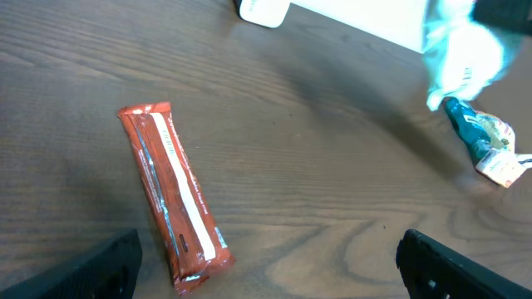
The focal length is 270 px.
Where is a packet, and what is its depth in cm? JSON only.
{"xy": [200, 257], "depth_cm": 21.0}
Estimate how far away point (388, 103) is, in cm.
56.2
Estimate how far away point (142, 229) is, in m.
0.22
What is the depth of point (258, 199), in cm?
28.5
